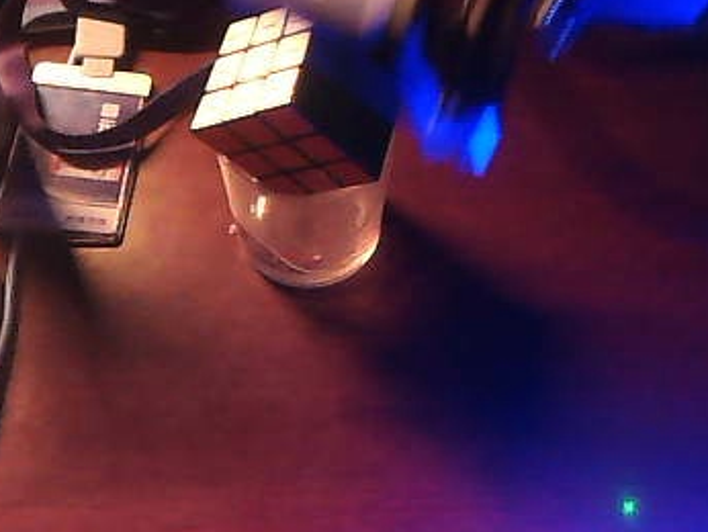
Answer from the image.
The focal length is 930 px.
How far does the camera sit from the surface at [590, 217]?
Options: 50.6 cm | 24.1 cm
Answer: 50.6 cm
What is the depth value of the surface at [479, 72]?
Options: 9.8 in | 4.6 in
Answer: 9.8 in
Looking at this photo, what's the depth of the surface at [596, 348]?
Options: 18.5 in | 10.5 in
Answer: 18.5 in
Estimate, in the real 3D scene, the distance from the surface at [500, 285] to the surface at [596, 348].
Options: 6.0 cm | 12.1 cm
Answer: 6.0 cm
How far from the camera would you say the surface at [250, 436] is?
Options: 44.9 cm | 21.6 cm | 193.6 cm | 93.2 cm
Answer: 44.9 cm
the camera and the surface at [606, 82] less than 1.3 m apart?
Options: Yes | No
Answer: Yes
